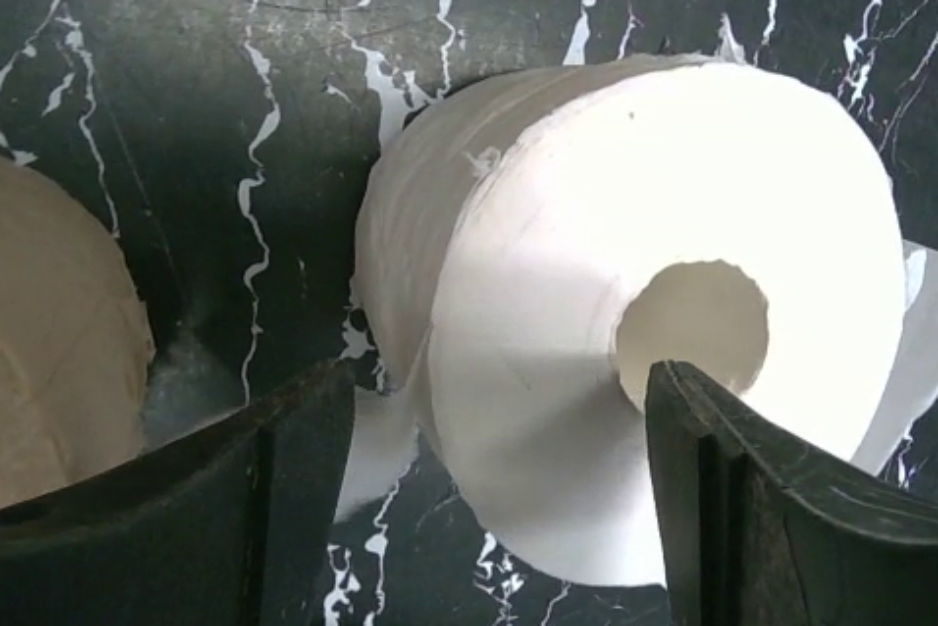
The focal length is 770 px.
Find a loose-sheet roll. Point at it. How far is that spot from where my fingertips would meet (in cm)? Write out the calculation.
Where the fingertips would meet: pixel (499, 375), depth ~ 14.9 cm
Loose-sheet roll: pixel (572, 226), depth ~ 13.8 cm
Ahead = object depth - fingertip depth = 13.8 - 14.9 = -1.1 cm
Right of the fingertips ~ 1.4 cm
Down from the fingertips ~ -2.8 cm
Straight-line distance = sqrt(ahead**2 + right**2 + down**2) = sqrt((-1.1)**2 + 1.4**2 + (-2.8)**2) = 3.3 cm
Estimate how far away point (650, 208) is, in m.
0.143
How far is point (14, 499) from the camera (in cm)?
11.2
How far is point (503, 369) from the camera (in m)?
0.140
